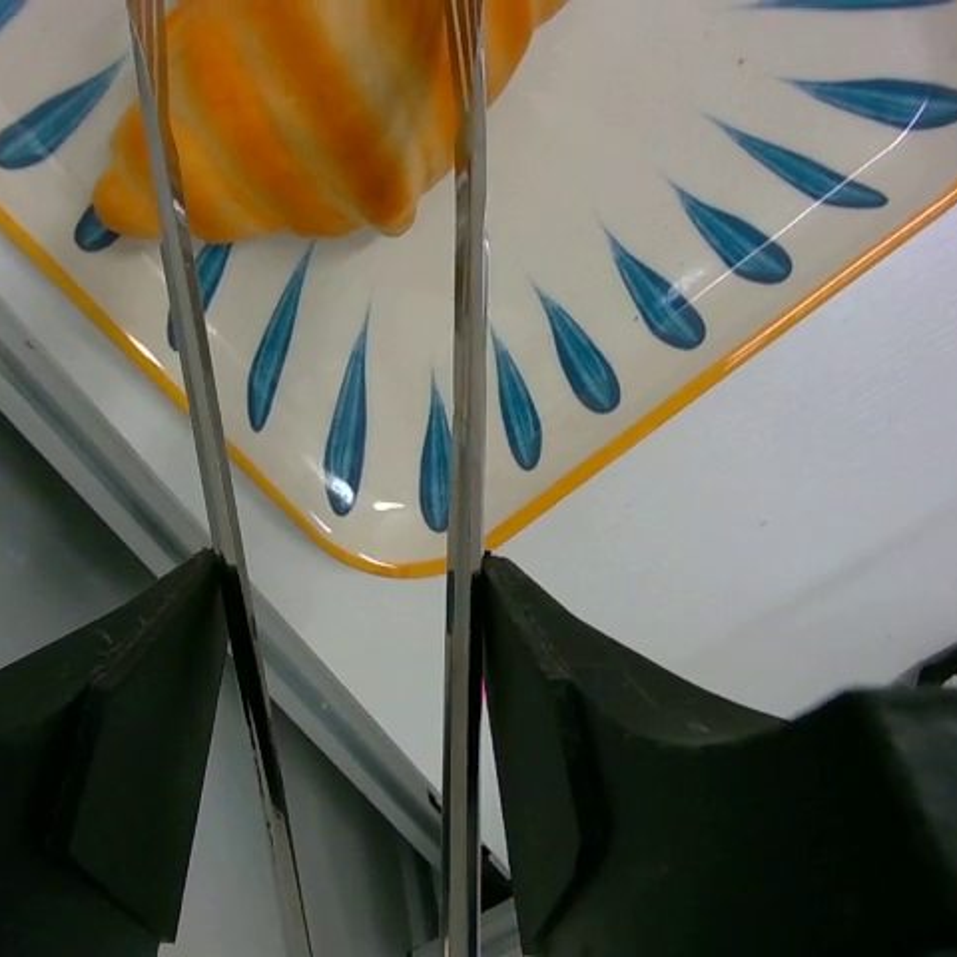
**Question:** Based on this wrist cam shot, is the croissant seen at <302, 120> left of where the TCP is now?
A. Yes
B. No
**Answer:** A

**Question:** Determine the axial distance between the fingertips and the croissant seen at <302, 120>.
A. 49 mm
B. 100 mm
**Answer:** B

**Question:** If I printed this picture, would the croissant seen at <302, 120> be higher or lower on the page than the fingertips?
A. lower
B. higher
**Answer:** B

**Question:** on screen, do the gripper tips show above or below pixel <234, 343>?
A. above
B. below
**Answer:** B

